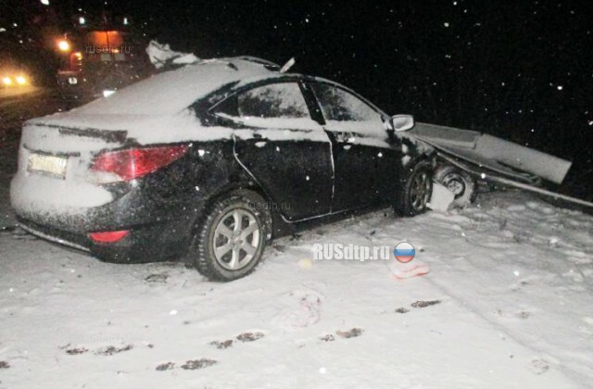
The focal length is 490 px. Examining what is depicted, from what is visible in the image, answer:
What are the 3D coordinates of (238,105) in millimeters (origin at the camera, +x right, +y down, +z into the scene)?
(-452, -698, 3812)

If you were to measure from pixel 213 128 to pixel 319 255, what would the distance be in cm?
161

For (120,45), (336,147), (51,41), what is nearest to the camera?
(336,147)

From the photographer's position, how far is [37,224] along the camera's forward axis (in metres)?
3.45

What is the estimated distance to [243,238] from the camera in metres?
3.84

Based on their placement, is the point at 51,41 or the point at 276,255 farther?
the point at 51,41

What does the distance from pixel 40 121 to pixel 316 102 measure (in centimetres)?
224

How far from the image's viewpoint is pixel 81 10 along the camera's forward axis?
29812 millimetres

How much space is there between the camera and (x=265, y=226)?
398 centimetres

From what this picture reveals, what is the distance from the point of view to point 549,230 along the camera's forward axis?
5.40 meters

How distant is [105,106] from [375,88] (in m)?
10.4

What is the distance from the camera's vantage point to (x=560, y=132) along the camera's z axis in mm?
9883

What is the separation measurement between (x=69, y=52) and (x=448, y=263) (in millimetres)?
16493

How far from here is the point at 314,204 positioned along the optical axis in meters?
4.34

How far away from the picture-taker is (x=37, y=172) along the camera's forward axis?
11.3 feet

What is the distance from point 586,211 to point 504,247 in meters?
3.30

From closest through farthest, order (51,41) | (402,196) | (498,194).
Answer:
(402,196)
(498,194)
(51,41)

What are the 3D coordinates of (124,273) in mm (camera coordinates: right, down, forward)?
(-1413, 651, 4016)

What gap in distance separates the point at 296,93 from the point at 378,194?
143 cm

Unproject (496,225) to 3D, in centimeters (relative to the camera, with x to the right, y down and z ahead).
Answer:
(222, 34, 543)

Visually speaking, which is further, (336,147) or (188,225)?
(336,147)

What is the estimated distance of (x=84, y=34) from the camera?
635 inches

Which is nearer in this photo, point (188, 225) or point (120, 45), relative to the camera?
point (188, 225)
